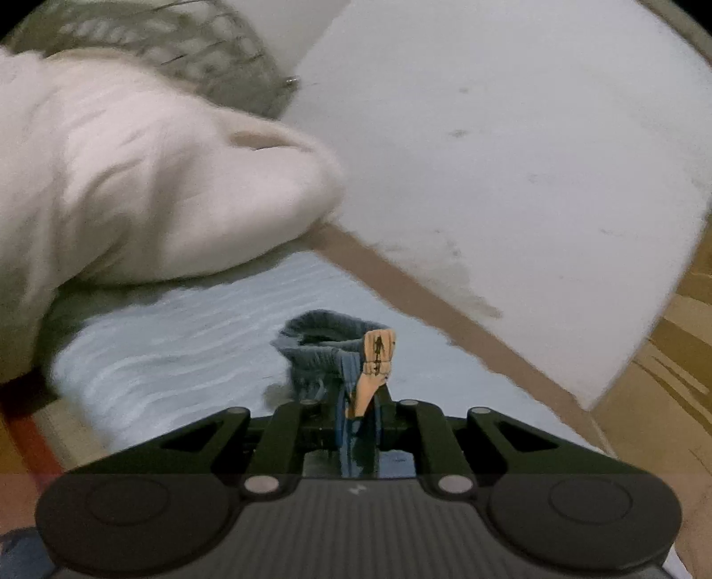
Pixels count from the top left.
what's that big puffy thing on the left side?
it's a cream-coloured piece of bedding, like a duvet, piled on the bed.
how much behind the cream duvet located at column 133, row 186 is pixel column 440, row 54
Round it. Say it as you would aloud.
One hundred twelve centimetres.
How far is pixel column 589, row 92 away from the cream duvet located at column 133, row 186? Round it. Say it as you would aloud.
One hundred ninety-four centimetres.
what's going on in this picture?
a black gripper is holding a bunched-up piece of dark grey-blue cloth with an orange patch, with a bed and a pale wall behind it.
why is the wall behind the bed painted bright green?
it isn't green, the wall is a pale whitish grey with some worn patches.
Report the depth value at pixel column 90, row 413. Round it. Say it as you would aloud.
Fifteen centimetres.
